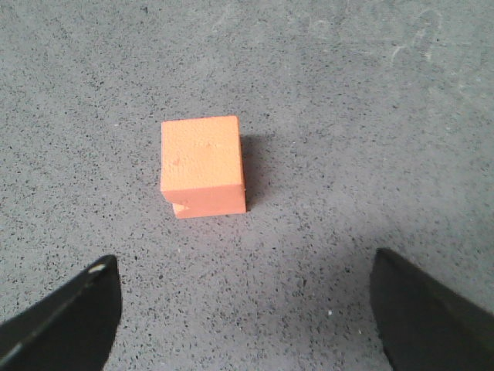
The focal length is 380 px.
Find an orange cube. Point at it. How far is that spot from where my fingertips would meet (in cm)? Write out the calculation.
Where the fingertips would meet: at (254, 281), depth ≈ 11.7 cm
Orange cube: at (202, 164), depth ≈ 27.7 cm
Forward = object depth - fingertip depth = 27.7 - 11.7 = 16.0 cm
Right of the fingertips ≈ -3.4 cm
Down from the fingertips ≈ -4.1 cm
Straight-line distance = √(forward² + right² + down²) = √(16.0² + (-3.4)² + (-4.1)²) = 16.9 cm
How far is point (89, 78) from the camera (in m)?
0.399
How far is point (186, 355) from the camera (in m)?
0.281
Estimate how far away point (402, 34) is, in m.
0.404
